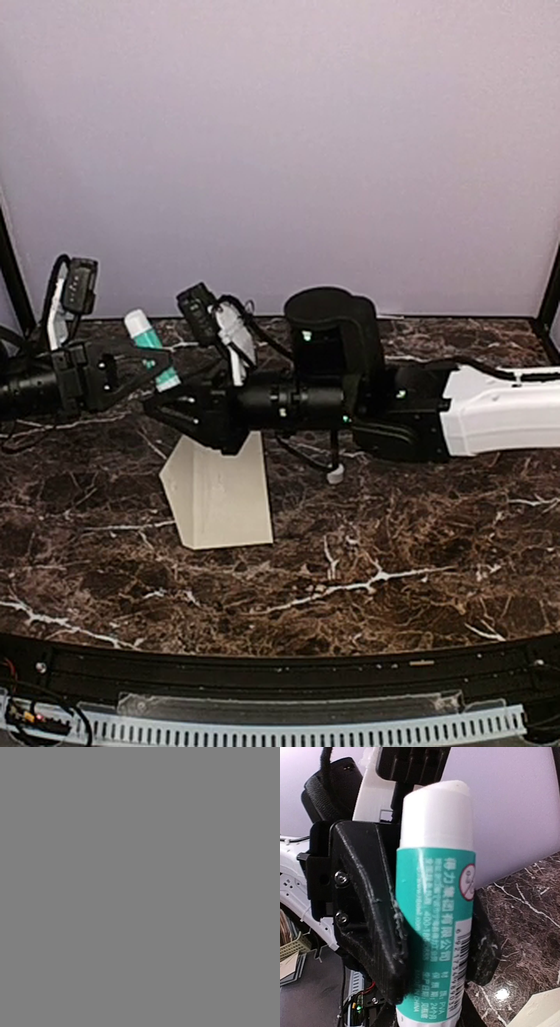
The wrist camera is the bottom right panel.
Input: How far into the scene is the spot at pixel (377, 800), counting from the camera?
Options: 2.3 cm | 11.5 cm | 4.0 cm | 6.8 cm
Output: 11.5 cm
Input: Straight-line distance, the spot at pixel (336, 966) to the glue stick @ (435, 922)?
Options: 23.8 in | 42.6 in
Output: 23.8 in
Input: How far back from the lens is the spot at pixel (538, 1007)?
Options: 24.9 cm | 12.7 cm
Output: 24.9 cm
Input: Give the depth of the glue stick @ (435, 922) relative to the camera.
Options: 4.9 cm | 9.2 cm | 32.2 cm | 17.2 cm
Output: 4.9 cm
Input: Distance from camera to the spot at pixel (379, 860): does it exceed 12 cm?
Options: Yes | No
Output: No
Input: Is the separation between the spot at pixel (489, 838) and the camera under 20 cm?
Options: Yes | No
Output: No
